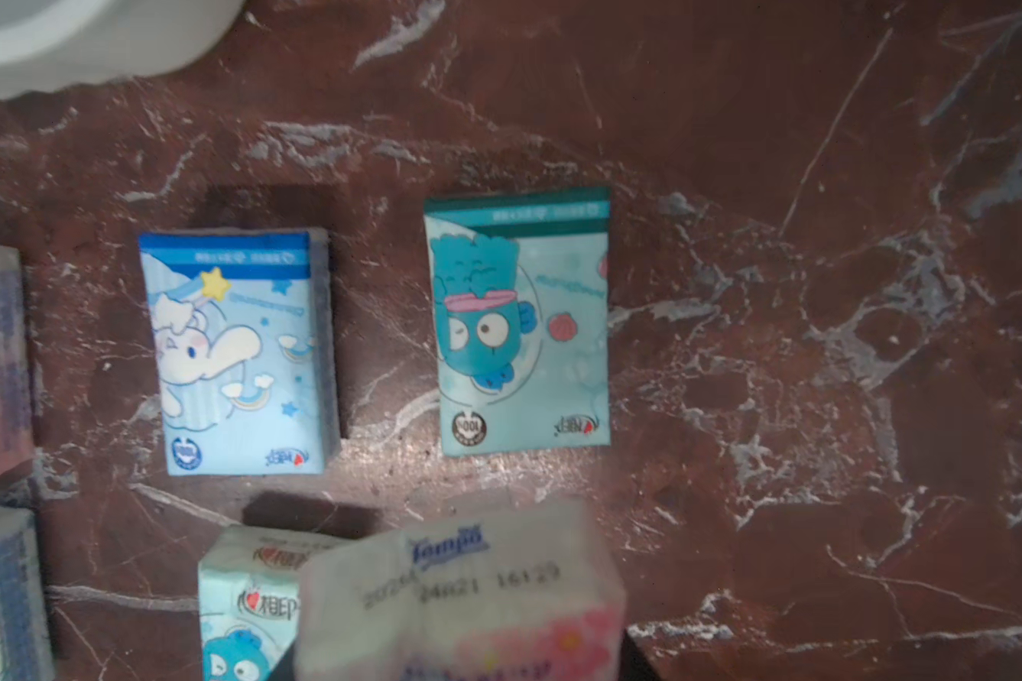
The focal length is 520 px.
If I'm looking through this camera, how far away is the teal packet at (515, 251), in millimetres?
146 millimetres.
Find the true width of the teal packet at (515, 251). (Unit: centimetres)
5.0 centimetres.
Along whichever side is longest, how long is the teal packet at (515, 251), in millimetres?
70 millimetres.
